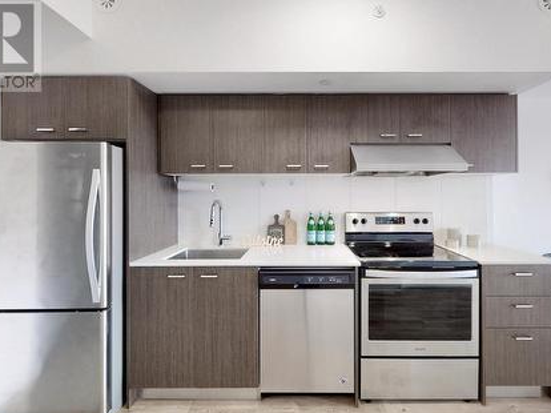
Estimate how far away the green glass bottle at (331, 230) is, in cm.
328.1
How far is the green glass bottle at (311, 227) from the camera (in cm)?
329.1
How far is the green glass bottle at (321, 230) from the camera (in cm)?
328.1
